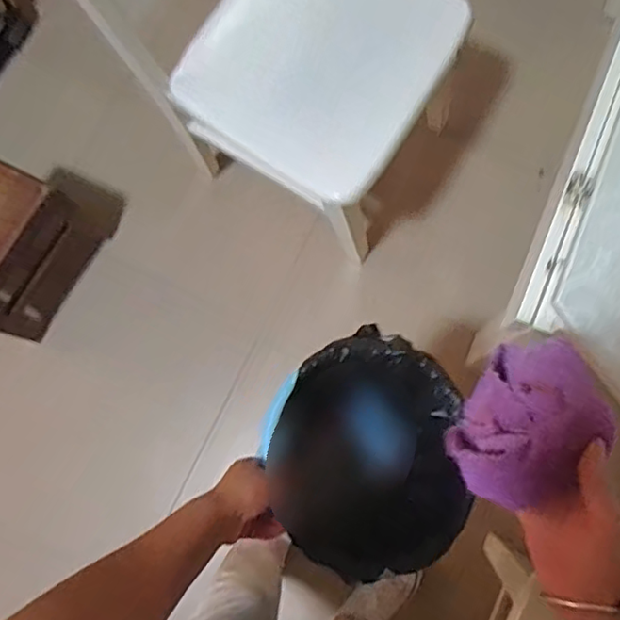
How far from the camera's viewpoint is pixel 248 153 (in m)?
1.05

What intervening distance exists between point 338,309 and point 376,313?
87 mm

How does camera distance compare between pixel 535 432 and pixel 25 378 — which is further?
pixel 25 378

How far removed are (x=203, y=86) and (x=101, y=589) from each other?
818mm

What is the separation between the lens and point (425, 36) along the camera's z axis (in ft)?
3.14

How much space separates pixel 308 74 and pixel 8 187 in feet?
2.20

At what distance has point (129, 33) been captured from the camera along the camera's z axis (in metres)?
0.95

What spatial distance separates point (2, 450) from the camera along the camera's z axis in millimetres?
1672

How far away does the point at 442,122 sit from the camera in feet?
4.37

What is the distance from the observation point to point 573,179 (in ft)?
2.21

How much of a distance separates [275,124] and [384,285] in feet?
1.57

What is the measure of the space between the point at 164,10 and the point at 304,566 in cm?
117.1

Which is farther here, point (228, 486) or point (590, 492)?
point (228, 486)

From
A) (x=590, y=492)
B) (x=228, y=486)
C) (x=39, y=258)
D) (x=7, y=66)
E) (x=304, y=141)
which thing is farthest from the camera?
(x=7, y=66)

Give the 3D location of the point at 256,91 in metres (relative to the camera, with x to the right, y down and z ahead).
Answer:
(-0.088, -0.377, 1.016)

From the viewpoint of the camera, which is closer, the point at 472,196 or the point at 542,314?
the point at 542,314

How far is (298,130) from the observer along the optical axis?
40.37 inches

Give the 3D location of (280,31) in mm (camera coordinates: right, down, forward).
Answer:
(-48, -482, 1007)

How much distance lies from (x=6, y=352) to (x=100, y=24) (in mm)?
946

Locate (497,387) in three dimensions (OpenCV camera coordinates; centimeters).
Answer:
(14.4, 5.9, 44.2)

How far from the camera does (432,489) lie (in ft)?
2.27

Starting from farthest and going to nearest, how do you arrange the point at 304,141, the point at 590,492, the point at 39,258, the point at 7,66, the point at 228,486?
the point at 7,66
the point at 39,258
the point at 304,141
the point at 228,486
the point at 590,492

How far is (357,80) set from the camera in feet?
3.25
